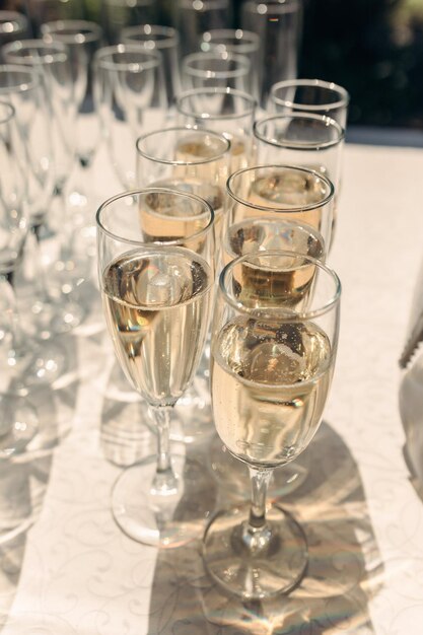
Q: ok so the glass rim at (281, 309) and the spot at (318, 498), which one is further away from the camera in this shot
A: Depth comparison of the glass rim at (281, 309) and the spot at (318, 498): the farther is the spot at (318, 498).
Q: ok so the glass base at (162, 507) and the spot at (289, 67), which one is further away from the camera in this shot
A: Depth comparison of the glass base at (162, 507) and the spot at (289, 67): the farther is the spot at (289, 67).
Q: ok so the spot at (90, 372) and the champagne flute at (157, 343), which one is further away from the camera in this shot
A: Depth comparison of the spot at (90, 372) and the champagne flute at (157, 343): the farther is the spot at (90, 372).
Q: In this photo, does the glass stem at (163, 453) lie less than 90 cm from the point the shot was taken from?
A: yes
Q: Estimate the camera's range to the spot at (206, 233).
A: In this image, the depth of the spot at (206, 233) is roughly 50.9 cm.
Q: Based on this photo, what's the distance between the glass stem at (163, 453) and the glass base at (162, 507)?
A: The vector from the glass stem at (163, 453) to the glass base at (162, 507) has a length of 2.9 cm.
